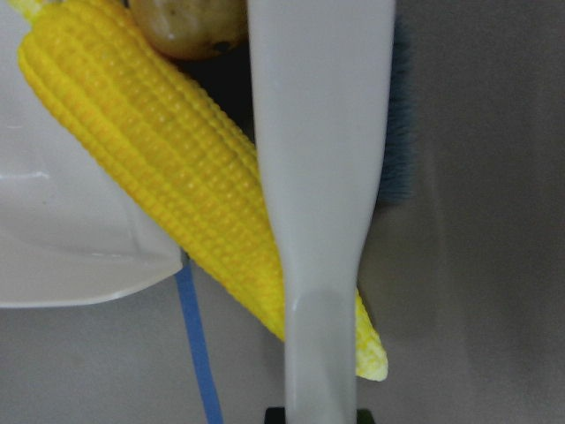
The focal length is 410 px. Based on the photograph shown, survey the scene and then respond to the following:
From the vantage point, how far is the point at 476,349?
0.173m

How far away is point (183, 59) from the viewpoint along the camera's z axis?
0.463 ft

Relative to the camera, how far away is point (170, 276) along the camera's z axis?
0.213 metres

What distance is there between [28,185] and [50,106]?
10.3 cm

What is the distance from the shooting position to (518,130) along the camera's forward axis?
0.147m

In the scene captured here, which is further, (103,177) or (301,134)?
(103,177)

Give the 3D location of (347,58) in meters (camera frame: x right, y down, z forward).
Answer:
(0.018, -0.042, 0.114)

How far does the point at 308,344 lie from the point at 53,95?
0.119 metres

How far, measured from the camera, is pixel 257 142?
125 millimetres

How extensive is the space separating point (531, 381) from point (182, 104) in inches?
6.97

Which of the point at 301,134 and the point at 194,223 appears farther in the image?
the point at 194,223

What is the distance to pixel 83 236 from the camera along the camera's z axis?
22.0 centimetres

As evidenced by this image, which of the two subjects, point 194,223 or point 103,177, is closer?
point 194,223

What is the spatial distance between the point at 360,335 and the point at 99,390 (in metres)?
0.178

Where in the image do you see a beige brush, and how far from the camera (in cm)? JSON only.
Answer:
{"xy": [321, 132], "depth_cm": 11.8}

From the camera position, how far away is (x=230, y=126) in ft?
0.491

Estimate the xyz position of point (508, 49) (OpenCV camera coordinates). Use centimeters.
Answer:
(7.8, -5.6, 14.2)

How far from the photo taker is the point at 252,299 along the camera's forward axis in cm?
15.5

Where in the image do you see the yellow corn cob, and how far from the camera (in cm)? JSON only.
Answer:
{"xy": [158, 167], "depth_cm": 14.2}
